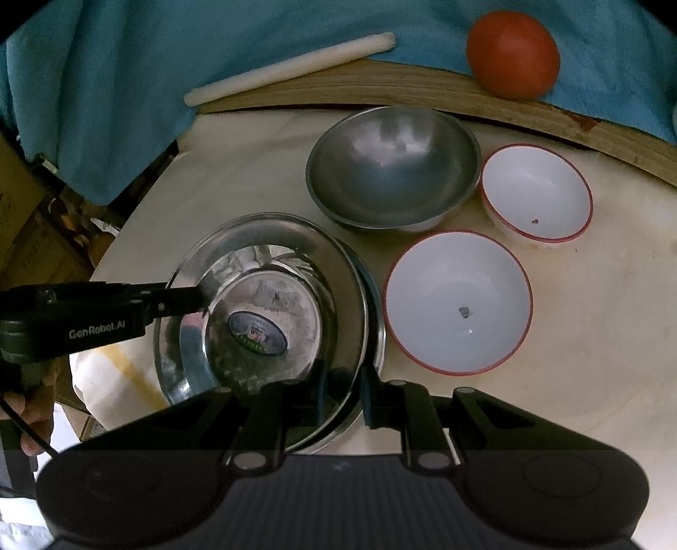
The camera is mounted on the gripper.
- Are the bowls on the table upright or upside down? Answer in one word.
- Upright
- How far apart, point to point, are the point at (367,177) and the steel plate at (262,296)? Roughly is fine. Spell it out.
- one hundred twenty-two millimetres
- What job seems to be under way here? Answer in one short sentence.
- Grippers seem to be stacking or sorting bowls and basins on a table.
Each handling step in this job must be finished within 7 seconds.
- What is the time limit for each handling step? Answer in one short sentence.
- Each handling step must be finished within 7 seconds.
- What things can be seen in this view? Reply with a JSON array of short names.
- ["shiny metal basins", "grey metal bowl", "white bowls with red rims", "red round object", "pale rolling-pin-like stick", "wooden board", "blue cloth", "black grippers", "hand"]
